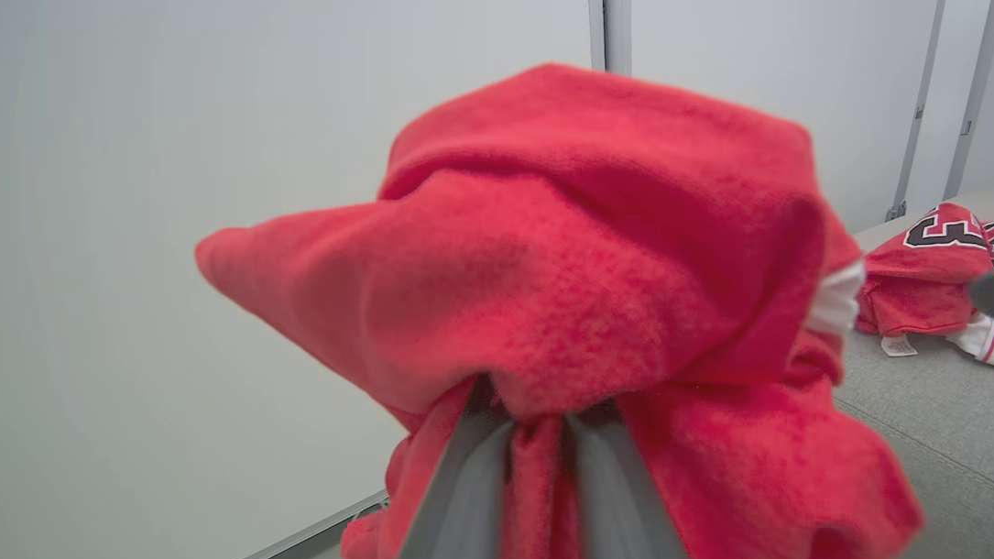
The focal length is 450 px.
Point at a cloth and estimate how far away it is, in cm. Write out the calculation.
Pixel: (953, 248)
Edge pixels: (950, 340), (983, 223)
Apparent size = √((983 − 950)² + (340 − 223)²) = 122 px
Actual size ≈ 11.5 cm
Distance = focal length × actual size / apparent size = 450 × 11.5 / 122 = 42.4 cm
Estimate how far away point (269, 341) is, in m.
0.560
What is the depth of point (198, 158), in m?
0.463
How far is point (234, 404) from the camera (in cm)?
56.3
